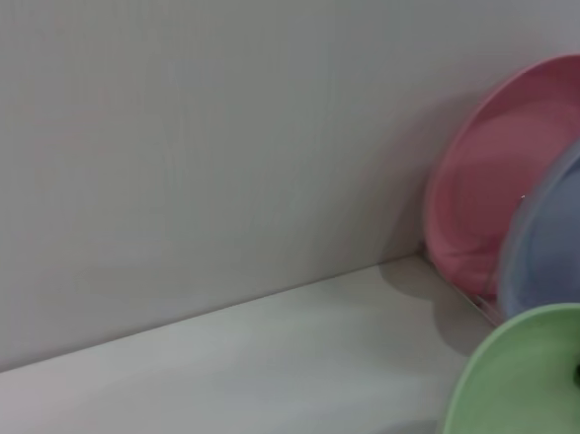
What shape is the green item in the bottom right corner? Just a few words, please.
Round, with a curved rim
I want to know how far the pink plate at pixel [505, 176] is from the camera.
18 in
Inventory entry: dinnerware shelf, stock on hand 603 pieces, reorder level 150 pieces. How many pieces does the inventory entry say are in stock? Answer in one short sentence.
The entry lists 603 pieces in stock.
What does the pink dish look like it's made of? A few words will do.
Plastic, by the look of it
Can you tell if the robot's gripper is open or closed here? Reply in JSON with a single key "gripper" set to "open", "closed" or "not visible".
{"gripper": "not visible"}
